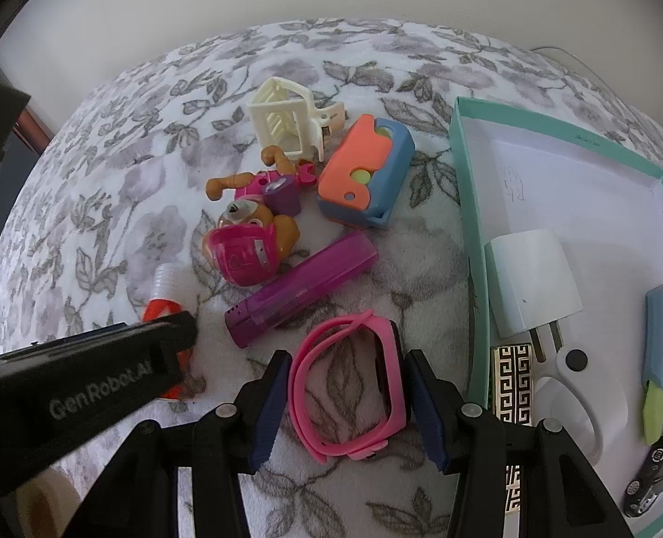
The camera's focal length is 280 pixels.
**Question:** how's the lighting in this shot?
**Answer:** soft and a bit dim

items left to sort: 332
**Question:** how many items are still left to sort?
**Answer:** there are 332 items left to sort.

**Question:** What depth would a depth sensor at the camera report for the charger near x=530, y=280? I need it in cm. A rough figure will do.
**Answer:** 10 cm

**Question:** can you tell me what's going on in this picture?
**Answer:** a black robot gripper is around a pink-strapped watch on a floral cloth, with small colourful toys nearby and a tray of odds and ends on the right.

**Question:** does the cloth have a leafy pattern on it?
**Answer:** yes, it does

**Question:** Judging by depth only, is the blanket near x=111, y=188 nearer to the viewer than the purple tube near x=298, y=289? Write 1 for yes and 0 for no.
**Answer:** 0

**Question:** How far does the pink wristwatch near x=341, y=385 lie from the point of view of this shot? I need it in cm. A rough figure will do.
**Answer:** 12 cm

